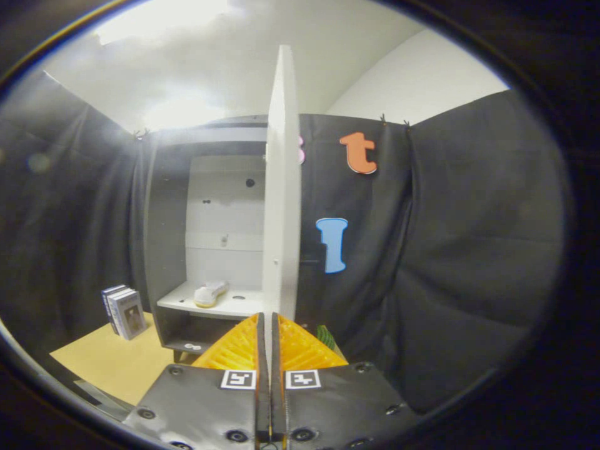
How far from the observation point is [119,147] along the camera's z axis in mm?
749

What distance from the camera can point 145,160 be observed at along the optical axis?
0.927 metres

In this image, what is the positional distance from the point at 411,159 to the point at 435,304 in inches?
31.98

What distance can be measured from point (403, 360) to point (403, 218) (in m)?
0.882

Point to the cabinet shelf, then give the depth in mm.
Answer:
(234, 305), 544 mm

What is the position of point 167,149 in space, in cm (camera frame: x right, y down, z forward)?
(-41.9, -29.5, 52.4)

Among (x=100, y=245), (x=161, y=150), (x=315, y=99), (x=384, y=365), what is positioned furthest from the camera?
(x=315, y=99)

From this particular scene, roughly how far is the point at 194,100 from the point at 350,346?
3028 mm

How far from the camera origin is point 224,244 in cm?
77.0

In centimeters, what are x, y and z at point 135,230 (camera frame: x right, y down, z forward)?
(-92.8, 2.9, 89.6)

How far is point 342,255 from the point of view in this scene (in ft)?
3.155

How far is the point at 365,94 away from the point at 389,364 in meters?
2.374

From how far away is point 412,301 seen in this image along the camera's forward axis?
84.2 cm

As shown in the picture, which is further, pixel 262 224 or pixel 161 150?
pixel 262 224

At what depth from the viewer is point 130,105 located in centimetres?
135.0

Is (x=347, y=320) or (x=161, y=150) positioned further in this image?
(x=347, y=320)

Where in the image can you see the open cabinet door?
(282, 187)

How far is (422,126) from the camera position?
795 millimetres

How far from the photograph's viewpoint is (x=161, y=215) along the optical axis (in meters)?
0.528
